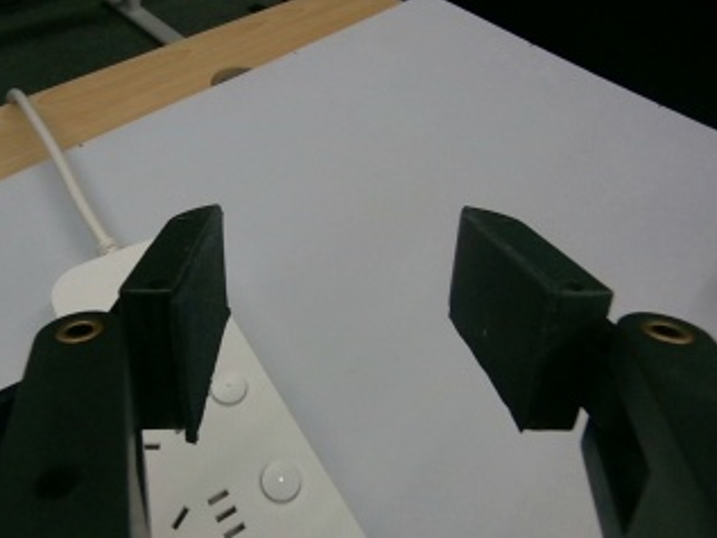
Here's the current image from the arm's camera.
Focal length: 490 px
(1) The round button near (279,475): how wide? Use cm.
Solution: My estimate is 1.4 cm.
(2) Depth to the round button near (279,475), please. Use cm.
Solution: It's 17.7 cm away.
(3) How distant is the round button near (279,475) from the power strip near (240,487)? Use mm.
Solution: Estimated: 14 mm.
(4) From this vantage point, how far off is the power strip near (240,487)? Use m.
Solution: Around 0.175 m.
